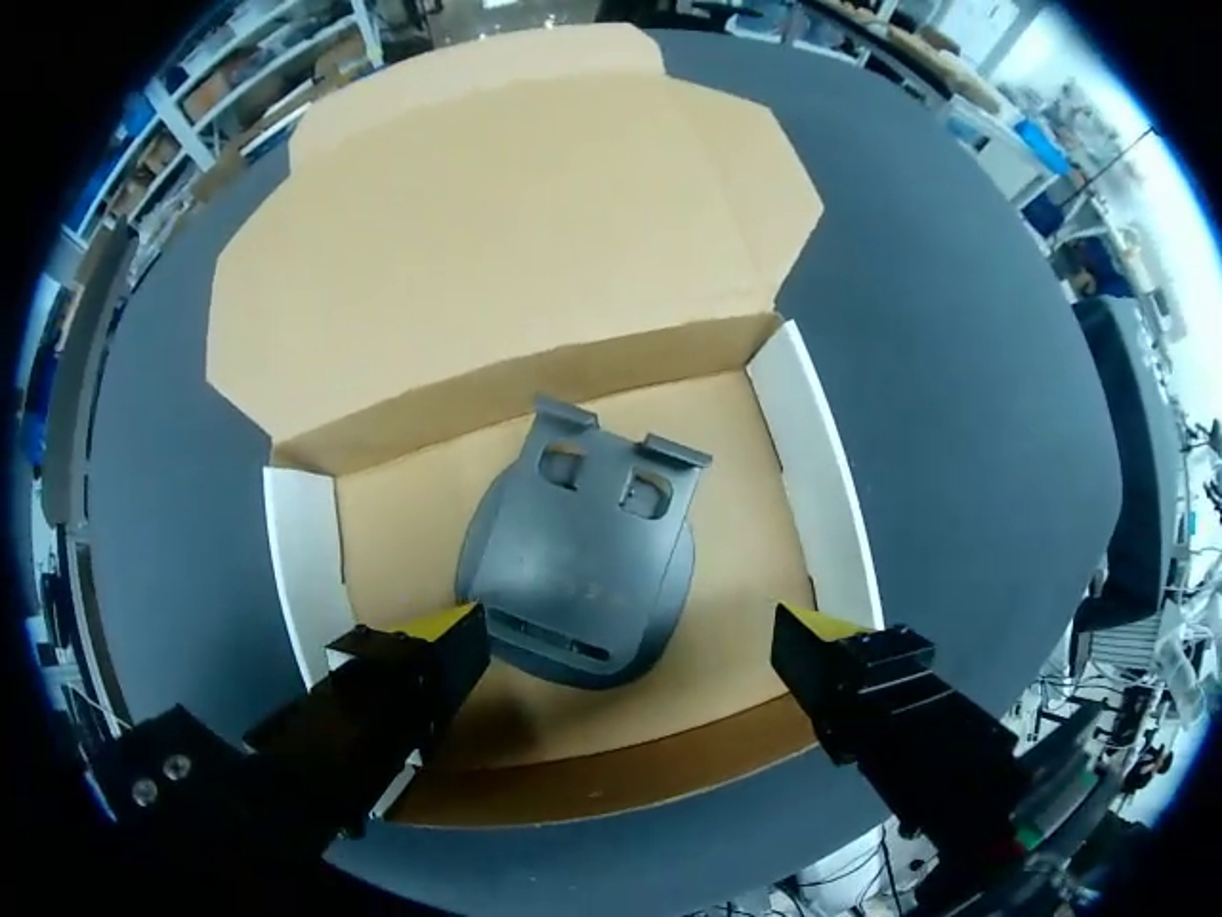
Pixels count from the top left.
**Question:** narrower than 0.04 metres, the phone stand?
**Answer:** nope

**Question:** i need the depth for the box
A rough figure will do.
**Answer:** roughly 0.14 metres

